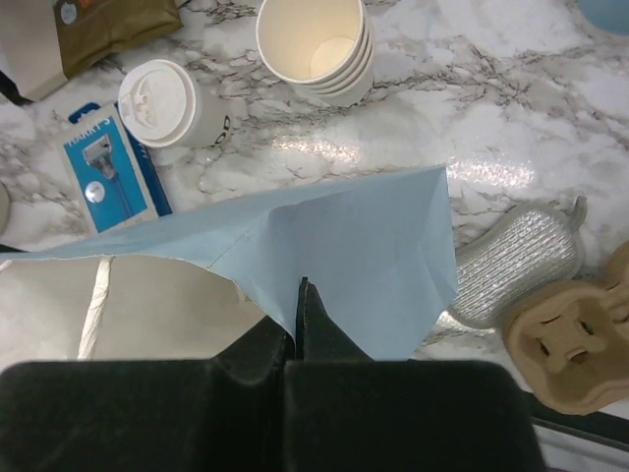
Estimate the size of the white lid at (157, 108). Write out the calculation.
True span: about 8.4 cm
Endpoints: (157, 60), (157, 145)
Apparent span = 145 - 60 = 85 px
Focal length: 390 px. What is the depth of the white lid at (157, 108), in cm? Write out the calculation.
Depth = focal length * true span / apparent span = 390 * 8.4 / 85 = 38.5 cm
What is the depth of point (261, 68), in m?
0.48
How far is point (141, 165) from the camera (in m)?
0.50
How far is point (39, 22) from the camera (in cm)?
52.2
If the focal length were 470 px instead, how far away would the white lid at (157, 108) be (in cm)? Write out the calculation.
Depth = focal length * true span / apparent span = 470 * 8.4 / 85 = 46.4 cm
